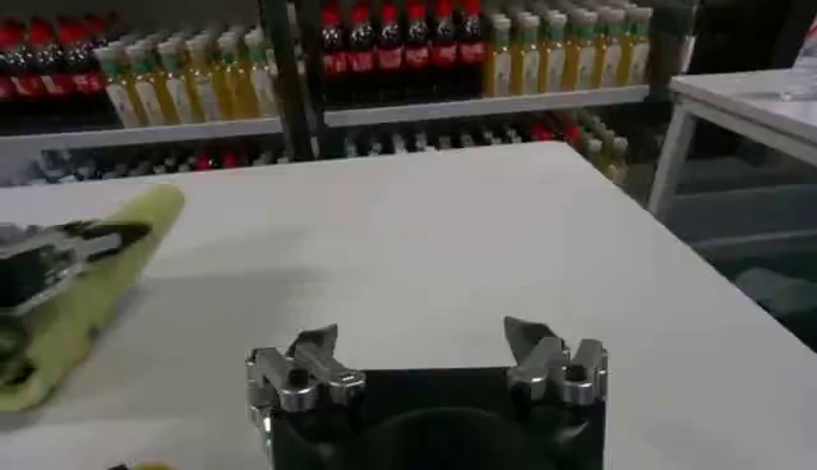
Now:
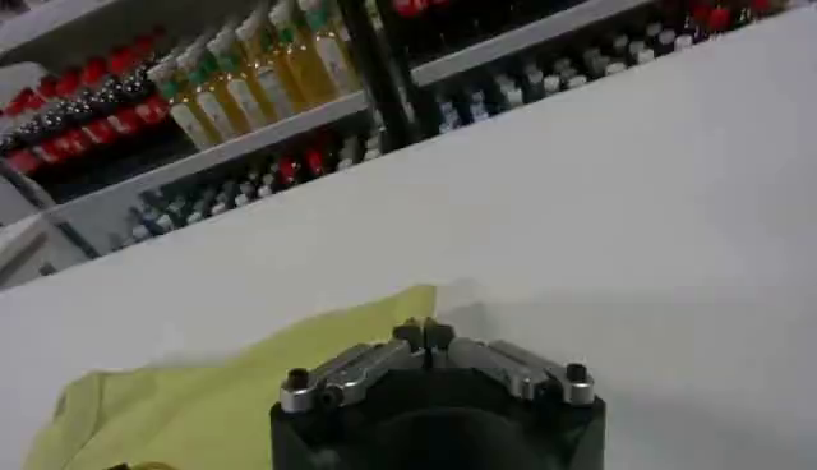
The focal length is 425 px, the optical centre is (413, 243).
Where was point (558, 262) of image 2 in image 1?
[336, 236]
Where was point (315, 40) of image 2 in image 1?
[252, 68]
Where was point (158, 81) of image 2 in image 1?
[103, 60]
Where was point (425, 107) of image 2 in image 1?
[330, 145]
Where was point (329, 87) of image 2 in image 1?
[255, 108]
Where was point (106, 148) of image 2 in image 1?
[31, 102]
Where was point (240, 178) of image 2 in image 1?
[156, 161]
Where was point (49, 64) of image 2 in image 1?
out of view
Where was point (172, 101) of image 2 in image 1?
[111, 80]
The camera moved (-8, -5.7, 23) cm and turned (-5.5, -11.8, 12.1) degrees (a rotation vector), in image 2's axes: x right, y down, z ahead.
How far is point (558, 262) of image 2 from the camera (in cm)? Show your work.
Same point in image 1: (336, 236)
Lens distortion: small
Corrected for the turn = (336, 236) rotated by (5.5, 11.8, -12.1) degrees = (420, 203)
Parallax in x = 420 - 558 = -138 px
Pixels from centre = 420 - 413 = 7 px
Depth = (focal length * move right - pixels from centre * move ahead) / parallax = (425 * (-8) - 7 * 23) / (-138) = (-3400 - 161) / (-138) = -3561 / (-138) = 25.8 cm
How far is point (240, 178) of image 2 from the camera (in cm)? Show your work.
Same point in image 1: (156, 161)
Lens distortion: small
Corrected for the turn = (156, 161) rotated by (5.5, 11.8, -12.1) degrees = (246, 171)
Parallax in y = 171 - 178 = -7 px, too small to triangulate
Depth by eye ≈ 117.4 cm
